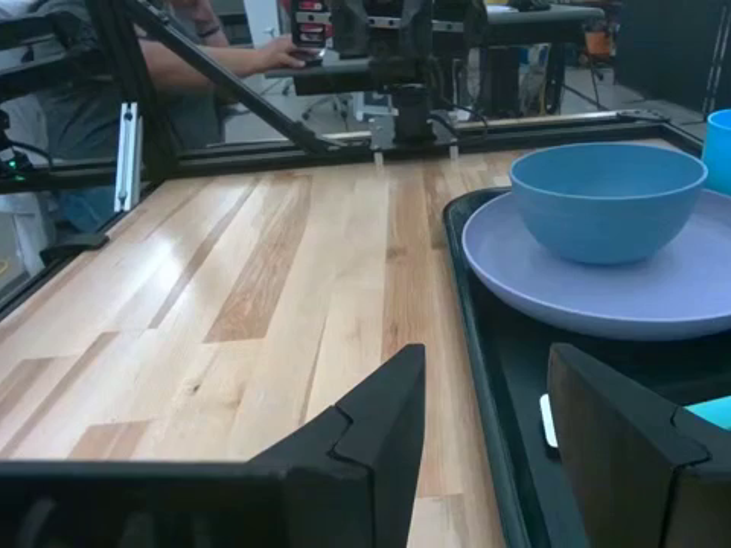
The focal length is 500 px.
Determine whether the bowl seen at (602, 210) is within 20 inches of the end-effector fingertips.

Yes

